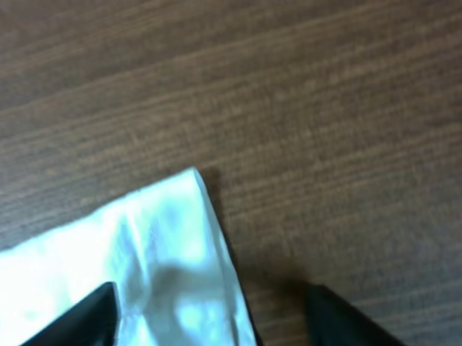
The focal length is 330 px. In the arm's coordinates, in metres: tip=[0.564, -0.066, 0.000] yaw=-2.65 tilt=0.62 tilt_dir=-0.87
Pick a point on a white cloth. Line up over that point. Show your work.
White cloth: pixel (147, 245)
Going straight down, the gripper lands at: (223, 292)
Error right in the picture ≈ -0.026 m
Error up in the picture ≈ 0.014 m
Picture right, in the arm's axes = (cos(yaw), sin(yaw)) = (cos(-2.65), sin(-2.65)) = (-0.882, -0.472)
Picture up, in the arm's axes = (-sin(yaw), cos(yaw)) = (0.472, -0.882)
Move = error right · picture right + error up · picture up = -0.026 · (-0.882, -0.472) + 0.014 · (0.472, -0.882) = (0.030, 0.000) m
Target = tip + move = (0.564, -0.066) + (0.030, 0.000) = (0.594, -0.066) m
Distance to move = √(0.030² + 0.000²) = 0.030 m
Lined up before the move (within 0.02 m)? 0.030 ≥ 0.02, so no
